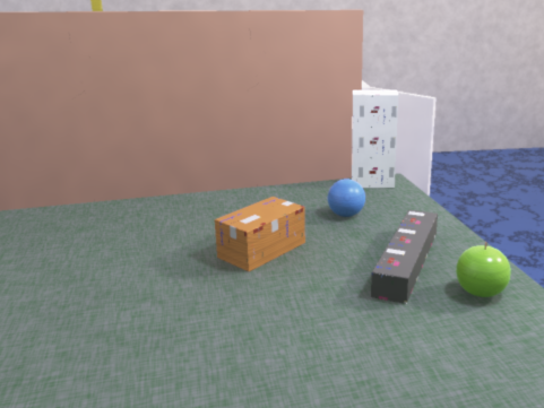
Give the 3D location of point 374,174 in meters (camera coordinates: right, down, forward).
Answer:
(0.208, -0.059, 1.078)

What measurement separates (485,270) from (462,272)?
3.2 cm

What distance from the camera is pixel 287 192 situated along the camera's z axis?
3.550 ft

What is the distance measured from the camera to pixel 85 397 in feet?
1.89

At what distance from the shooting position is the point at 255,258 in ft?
2.60

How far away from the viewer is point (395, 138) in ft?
3.43

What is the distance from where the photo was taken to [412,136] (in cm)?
227.6

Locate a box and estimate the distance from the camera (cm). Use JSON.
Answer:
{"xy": [259, 233], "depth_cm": 78.7}

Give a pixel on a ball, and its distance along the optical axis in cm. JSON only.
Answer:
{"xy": [346, 198], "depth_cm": 91.9}

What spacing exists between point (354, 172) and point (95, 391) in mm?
657

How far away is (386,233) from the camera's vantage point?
88.9 cm

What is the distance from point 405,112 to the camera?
2.27 m

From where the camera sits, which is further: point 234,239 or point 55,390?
point 234,239

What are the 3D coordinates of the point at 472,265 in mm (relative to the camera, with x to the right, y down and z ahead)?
(255, 78, 672)

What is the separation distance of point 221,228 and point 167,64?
0.63 meters

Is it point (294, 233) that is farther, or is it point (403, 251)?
point (294, 233)

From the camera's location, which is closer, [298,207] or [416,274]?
[416,274]

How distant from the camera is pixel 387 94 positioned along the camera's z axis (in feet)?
3.33

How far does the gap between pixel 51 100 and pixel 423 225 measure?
0.90 metres
